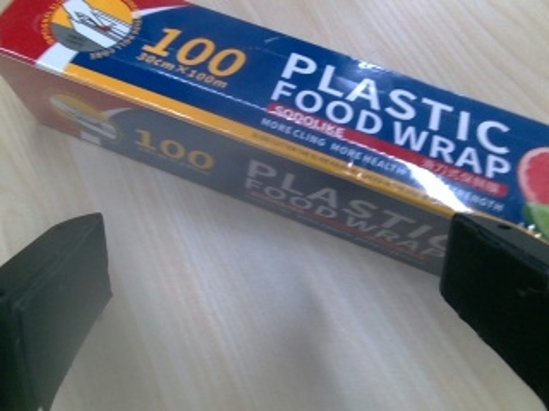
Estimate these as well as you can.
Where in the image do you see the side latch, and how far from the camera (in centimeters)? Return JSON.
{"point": null, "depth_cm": null}
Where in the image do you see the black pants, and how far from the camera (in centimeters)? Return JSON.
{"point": null, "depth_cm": null}
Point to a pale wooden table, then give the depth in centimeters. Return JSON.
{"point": [237, 341], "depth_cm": 15.3}
